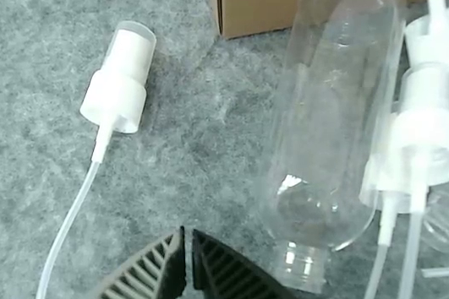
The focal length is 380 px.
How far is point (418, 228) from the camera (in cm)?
13.5
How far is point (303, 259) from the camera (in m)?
0.139
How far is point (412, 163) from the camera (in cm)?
12.4
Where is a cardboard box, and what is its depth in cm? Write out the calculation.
Location: (243, 13)
Edges: (214, 15), (294, 15)
Span in the image = 294 − 214 = 80 px
Physical span ≈ 3.3 cm
Distance from the camera = focal length × physical span / span in the image = 380 × 3.3 / 80 = 15.7 cm
